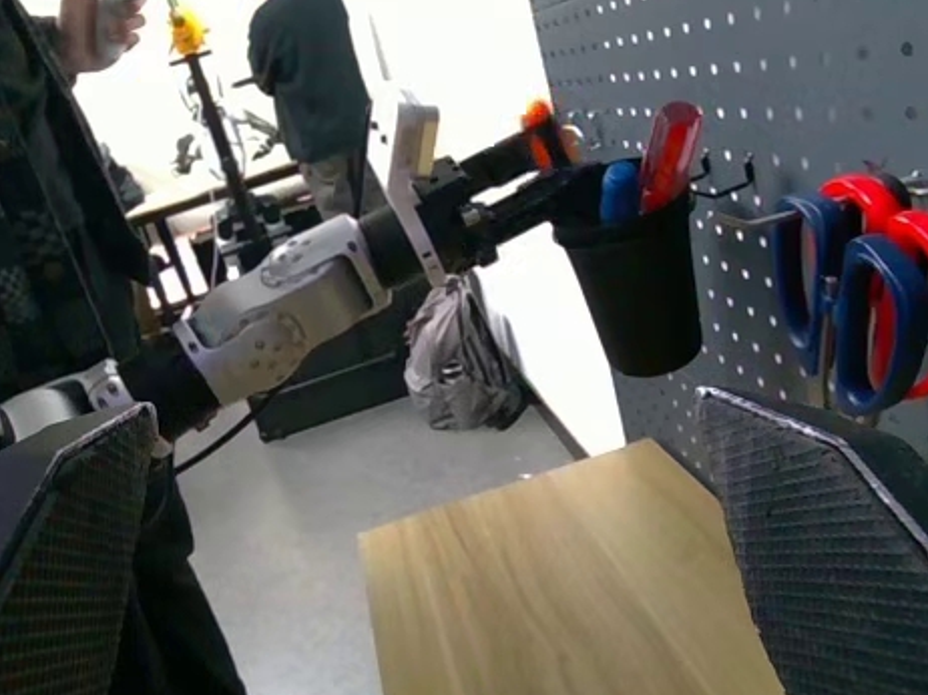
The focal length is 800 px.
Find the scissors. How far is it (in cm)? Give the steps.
Location: (862, 312)
Edges: (844, 175), (918, 396)
Span in the image = √((918 − 844)² + (396 − 175)²) = 233 px
Actual span ≈ 9.3 cm
Depth = focal length × actual span ÷ span in the image = 800 × 9.3 ÷ 233 = 31.9 cm
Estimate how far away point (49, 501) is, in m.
0.071
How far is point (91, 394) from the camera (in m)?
0.484
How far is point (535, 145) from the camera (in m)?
0.433
